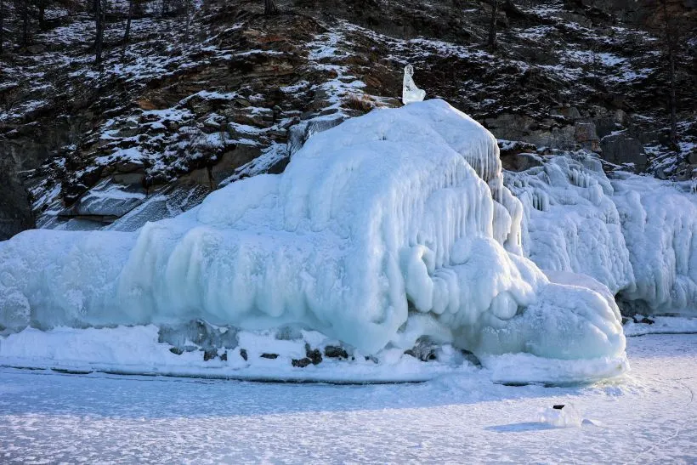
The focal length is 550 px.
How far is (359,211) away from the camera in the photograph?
8492 mm

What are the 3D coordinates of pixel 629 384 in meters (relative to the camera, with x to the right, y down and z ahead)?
(3.87, 2.10, 7.56)

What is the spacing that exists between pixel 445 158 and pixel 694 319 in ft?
31.0

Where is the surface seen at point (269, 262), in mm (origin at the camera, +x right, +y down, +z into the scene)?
(-1229, 460, 8484)

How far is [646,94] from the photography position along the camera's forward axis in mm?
24750

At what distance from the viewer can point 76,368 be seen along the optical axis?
846 cm

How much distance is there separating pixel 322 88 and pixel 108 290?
10199 millimetres

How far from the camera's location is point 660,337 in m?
12.7

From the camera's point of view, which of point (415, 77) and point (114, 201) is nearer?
point (114, 201)

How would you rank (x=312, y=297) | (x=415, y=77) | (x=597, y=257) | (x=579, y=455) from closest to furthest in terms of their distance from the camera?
(x=579, y=455) < (x=312, y=297) < (x=597, y=257) < (x=415, y=77)

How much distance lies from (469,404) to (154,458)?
3.82m

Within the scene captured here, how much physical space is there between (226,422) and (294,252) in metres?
3.33

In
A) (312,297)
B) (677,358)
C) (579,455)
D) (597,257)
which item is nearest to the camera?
(579,455)

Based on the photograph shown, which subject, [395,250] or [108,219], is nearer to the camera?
[395,250]

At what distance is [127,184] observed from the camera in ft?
52.0

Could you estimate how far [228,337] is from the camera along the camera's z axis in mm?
8703

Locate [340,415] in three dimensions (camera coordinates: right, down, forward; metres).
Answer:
(-0.09, 2.02, 6.07)

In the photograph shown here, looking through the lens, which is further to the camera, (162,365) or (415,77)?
(415,77)

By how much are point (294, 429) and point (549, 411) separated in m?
2.62

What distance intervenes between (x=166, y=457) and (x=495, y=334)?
17.4 feet

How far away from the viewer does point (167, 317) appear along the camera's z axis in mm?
8852

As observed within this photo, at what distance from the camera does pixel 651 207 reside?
1514 cm

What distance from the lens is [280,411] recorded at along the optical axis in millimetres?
6254
